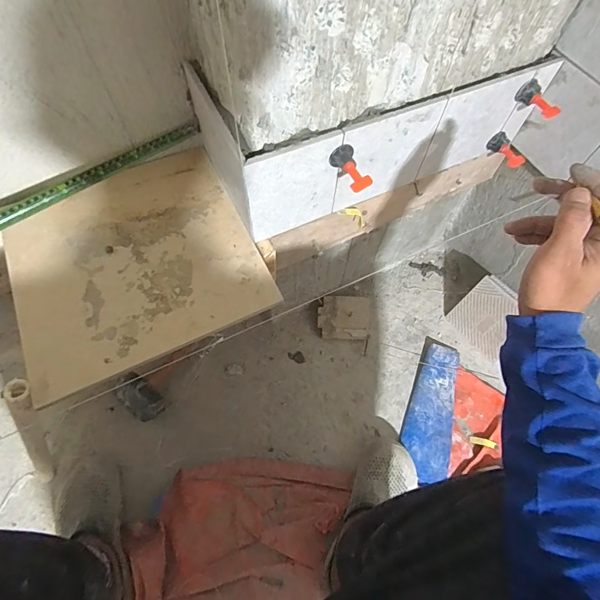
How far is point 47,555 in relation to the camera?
0.539m

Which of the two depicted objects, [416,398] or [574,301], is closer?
[574,301]

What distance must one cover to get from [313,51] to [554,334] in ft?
1.078

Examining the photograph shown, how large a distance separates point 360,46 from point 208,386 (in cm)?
69.2

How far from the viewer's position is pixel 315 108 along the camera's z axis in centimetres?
40.6

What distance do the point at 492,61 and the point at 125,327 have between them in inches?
22.60

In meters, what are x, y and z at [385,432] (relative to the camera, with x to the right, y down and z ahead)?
(0.176, 0.270, 0.797)

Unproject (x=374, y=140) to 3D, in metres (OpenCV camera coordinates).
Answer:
(0.092, -0.198, 0.458)

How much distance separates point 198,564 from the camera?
0.695m

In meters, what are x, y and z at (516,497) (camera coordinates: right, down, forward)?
(0.174, 0.157, 0.313)

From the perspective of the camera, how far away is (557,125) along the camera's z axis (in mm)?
546

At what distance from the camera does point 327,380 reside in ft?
2.758

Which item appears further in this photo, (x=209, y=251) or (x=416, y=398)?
(x=416, y=398)

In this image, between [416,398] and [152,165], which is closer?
[152,165]

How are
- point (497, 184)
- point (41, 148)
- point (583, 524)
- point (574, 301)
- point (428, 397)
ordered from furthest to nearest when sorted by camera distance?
point (428, 397), point (497, 184), point (41, 148), point (574, 301), point (583, 524)

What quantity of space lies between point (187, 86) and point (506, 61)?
430mm

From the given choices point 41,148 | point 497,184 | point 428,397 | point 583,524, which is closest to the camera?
point 583,524

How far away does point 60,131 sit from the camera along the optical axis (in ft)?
1.583

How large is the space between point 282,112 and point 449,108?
0.755 ft

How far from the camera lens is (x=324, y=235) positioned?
60.4 centimetres

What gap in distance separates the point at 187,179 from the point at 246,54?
276 millimetres

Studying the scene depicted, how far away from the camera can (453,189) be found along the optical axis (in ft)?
2.244

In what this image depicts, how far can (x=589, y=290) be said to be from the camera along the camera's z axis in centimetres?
29.5
